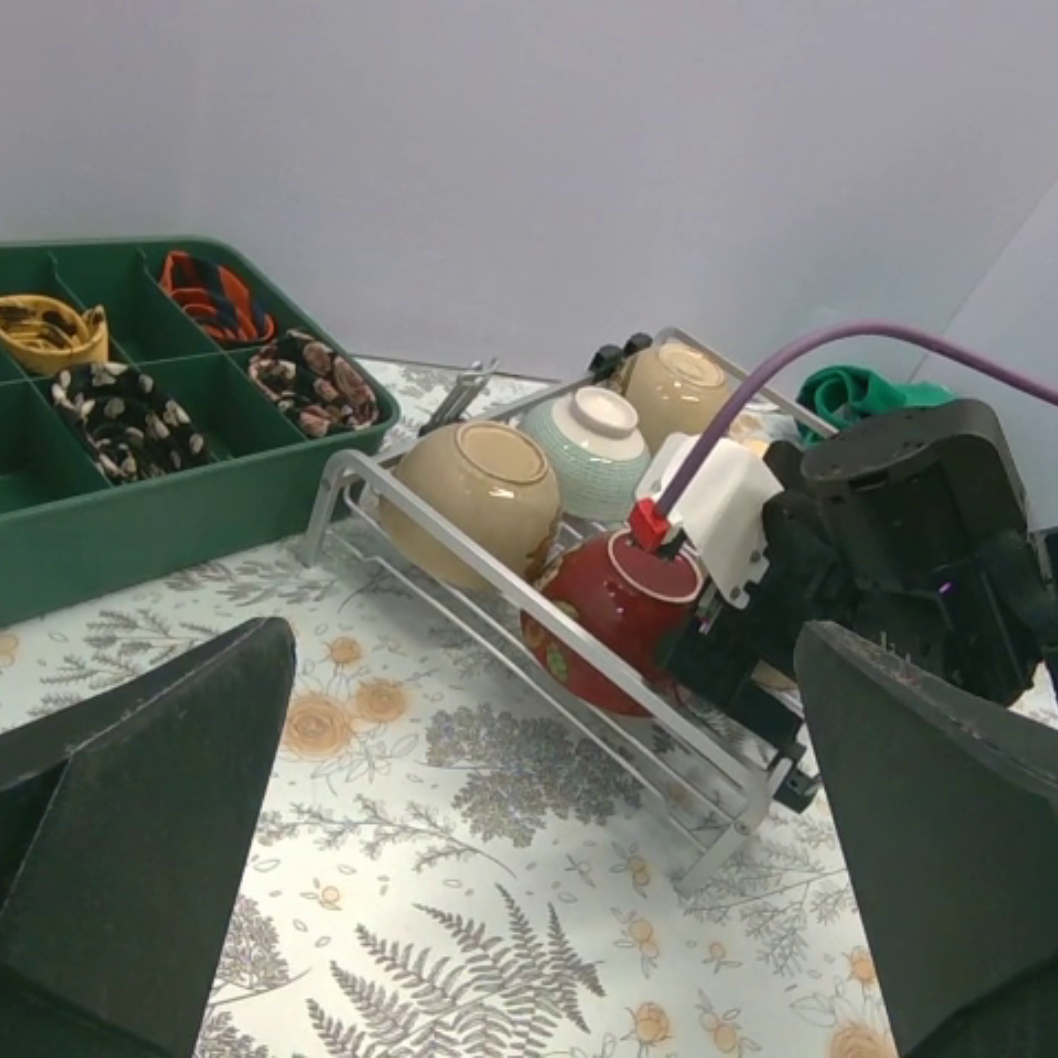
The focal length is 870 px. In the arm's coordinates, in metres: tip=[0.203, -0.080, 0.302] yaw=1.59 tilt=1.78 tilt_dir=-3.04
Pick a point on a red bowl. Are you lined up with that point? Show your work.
Red bowl: at (629, 596)
Going straight down, the gripper lands: below the picture
Offset right in the picture ≈ 0.111 m
Offset up in the picture ≈ 0.238 m
Picture right, in the arm's axes = (cos(yaw), sin(yaw)) = (cos(1.59), sin(1.59)) = (-0.019, 1.000)
Picture up, in the arm's axes = (-sin(yaw), cos(yaw)) = (-1.000, -0.019)
Move = offset right × picture right + offset up × picture up = 0.111 × (-0.019, 1.000) + 0.238 × (-1.000, -0.019) = (-0.240, 0.106) m
New position = tip + move = (0.203, -0.080) + (-0.240, 0.106) = (-0.037, 0.026) m
Distance to move = √((-0.240)² + 0.106²) = 0.262 m
Lined up (within 0.02 m)? 0.262 ≥ 0.02, so no
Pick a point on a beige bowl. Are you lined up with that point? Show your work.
Beige bowl: at (483, 474)
Going straight down, the gripper lands: below the picture
Offset right in the picture ≈ 0.026 m
Offset up in the picture ≈ 0.318 m
Picture right, in the arm's axes = (cos(yaw), sin(yaw)) = (cos(1.59), sin(1.59)) = (-0.019, 1.000)
Picture up, in the arm's axes = (-sin(yaw), cos(yaw)) = (-1.000, -0.019)
Move = offset right × picture right + offset up × picture up = 0.026 × (-0.019, 1.000) + 0.318 × (-1.000, -0.019) = (-0.318, 0.020) m
New position = tip + move = (0.203, -0.080) + (-0.318, 0.020) = (-0.115, -0.060) m
Distance to move = √((-0.318)² + 0.020²) = 0.319 m
Lined up (within 0.02 m)? 0.319 ≥ 0.02, so no
